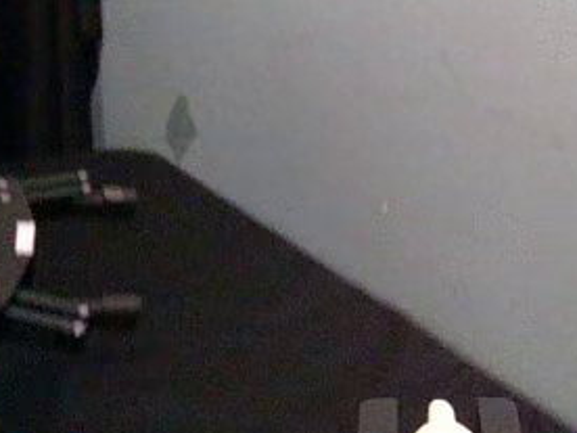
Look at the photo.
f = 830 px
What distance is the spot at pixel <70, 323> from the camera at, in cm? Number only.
40.0
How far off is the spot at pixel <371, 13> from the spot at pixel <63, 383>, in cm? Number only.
33.0
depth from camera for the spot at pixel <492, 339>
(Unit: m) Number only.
0.565
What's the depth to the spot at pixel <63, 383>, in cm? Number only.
54.7
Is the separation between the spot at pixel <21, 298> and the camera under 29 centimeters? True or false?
false
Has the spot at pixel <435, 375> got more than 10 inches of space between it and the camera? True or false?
true
